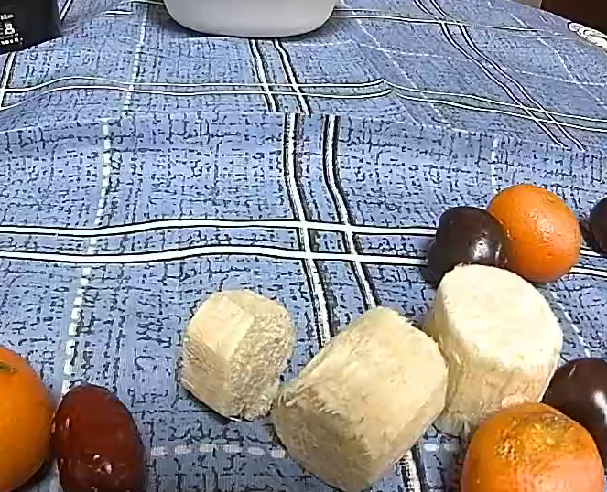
Checking the blue plaid tablecloth at pixel (193,171) against the surface at (46,69), the one with less depth is the blue plaid tablecloth at pixel (193,171).
In the comparison between the surface at (248,270) and the red date at pixel (99,445), the closer to the camera is the red date at pixel (99,445).
Between the red date at pixel (99,445) and the surface at (96,33), the distance is 32 cm.
Depth comparison of the black box at pixel (15,10) and the surface at (105,173): the farther is the black box at pixel (15,10).
The distance from the camera to the surface at (574,17) is 401 cm.
